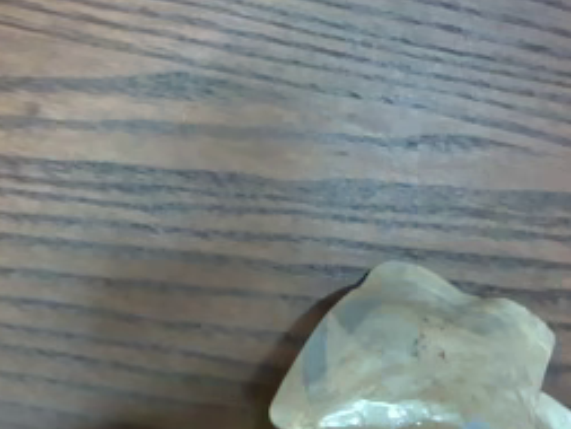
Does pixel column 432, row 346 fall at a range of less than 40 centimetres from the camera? yes
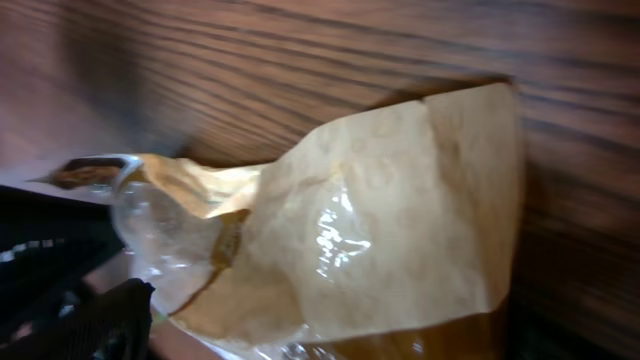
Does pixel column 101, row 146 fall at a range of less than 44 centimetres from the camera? yes
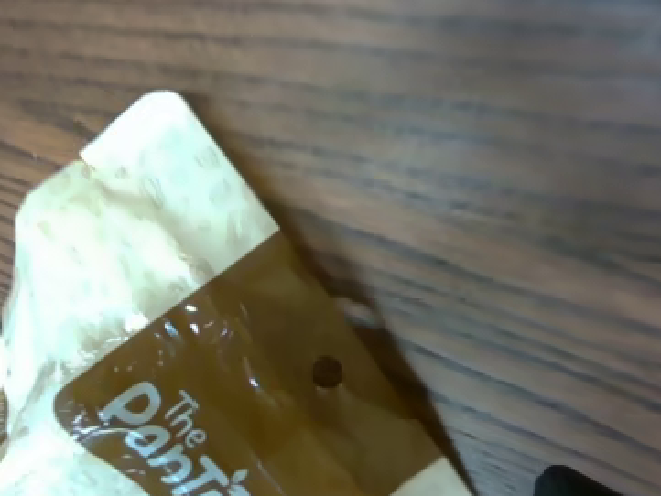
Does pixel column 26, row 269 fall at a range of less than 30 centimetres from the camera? yes
